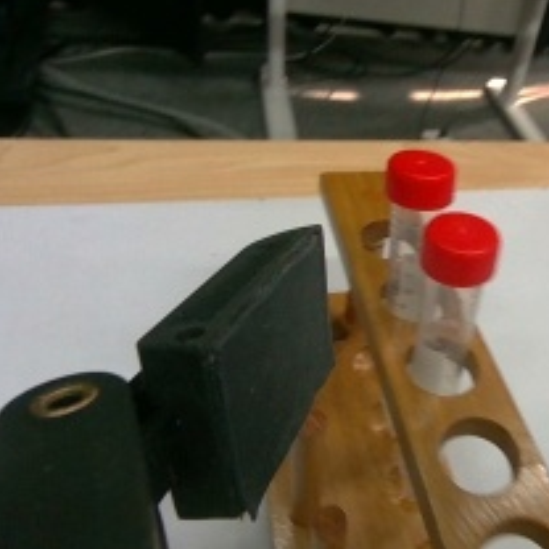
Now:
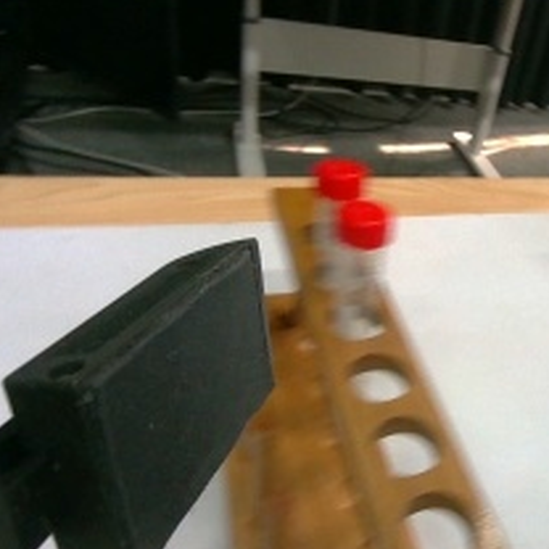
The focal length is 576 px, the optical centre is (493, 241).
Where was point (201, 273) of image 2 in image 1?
on the gripper
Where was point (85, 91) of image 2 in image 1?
[108, 30]
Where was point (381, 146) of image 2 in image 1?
[411, 93]
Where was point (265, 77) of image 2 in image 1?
[292, 18]
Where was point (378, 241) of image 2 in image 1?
[486, 274]
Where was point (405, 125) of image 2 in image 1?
[435, 71]
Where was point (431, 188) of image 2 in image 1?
[486, 154]
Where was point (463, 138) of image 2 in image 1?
[496, 86]
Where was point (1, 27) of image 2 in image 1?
out of view
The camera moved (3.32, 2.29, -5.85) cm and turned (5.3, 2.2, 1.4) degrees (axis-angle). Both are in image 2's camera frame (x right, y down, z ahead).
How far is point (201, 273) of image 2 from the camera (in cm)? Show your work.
Same point in image 1: it moves with the camera, so can't triangulate
Estimated depth ≈ 7.8 cm
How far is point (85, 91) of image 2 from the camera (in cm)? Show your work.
Same point in image 1: (108, 30)
Lens distortion: small
Corrected for the turn = (108, 30) rotated by (-5.3, -2.2, -1.4) degrees = (82, 93)
Parallax in x = 82 − 85 = -3 px, too small to triangulate
Estimated depth ≈ 176.0 cm
